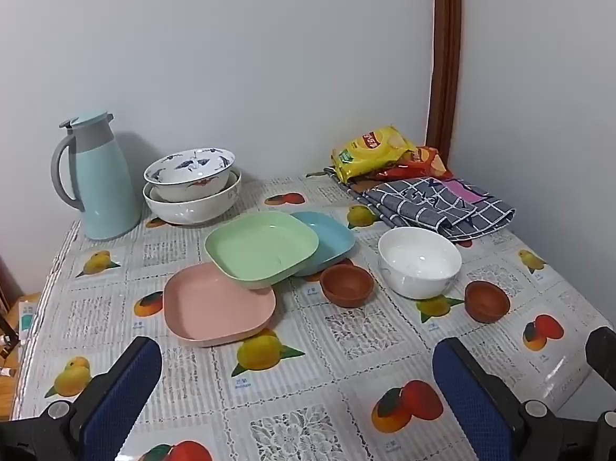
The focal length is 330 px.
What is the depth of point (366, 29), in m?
0.64
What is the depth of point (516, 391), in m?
0.29
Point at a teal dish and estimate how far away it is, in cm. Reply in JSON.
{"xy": [336, 239], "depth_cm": 52.9}
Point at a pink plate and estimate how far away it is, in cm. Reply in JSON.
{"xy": [207, 310], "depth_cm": 41.1}
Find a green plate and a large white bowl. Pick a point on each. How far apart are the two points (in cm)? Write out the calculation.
Green plate: pixel (260, 248), depth ≈ 47.0 cm
Large white bowl: pixel (202, 210), depth ≈ 54.5 cm
Offset across the image ≈ 13.0 cm
Depth offset = 54.5 − 47.0 = 7.5 cm
Straight-line distance = √(offset across the image² + depth offset²) = √(13.0² + 7.5²) = 15.0 cm
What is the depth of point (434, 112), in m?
0.81
